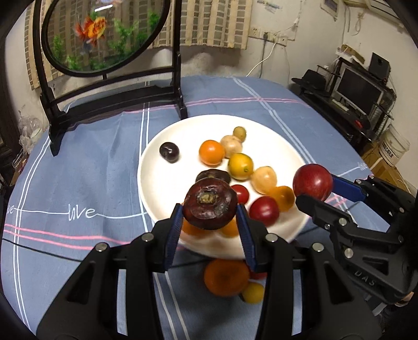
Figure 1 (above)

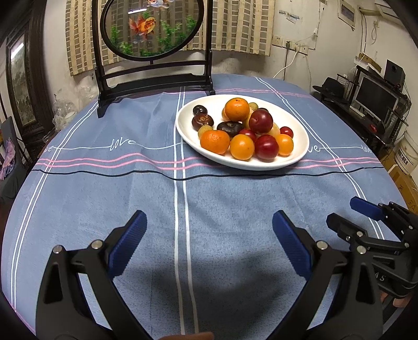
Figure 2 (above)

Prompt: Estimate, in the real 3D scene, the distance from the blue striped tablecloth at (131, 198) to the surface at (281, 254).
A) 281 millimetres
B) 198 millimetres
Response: B) 198 millimetres

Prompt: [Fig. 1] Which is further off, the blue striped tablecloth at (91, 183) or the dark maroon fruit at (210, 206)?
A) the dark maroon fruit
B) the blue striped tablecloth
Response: B) the blue striped tablecloth

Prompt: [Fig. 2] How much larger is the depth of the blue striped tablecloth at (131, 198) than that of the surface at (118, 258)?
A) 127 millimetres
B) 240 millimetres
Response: A) 127 millimetres

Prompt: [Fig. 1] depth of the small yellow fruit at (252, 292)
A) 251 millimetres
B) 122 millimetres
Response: B) 122 millimetres

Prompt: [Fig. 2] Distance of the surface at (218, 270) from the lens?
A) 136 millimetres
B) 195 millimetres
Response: A) 136 millimetres

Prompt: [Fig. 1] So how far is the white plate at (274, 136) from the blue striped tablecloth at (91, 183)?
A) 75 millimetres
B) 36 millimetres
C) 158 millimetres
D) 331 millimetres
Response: D) 331 millimetres

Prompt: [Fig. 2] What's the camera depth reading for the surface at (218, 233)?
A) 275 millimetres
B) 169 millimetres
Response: B) 169 millimetres

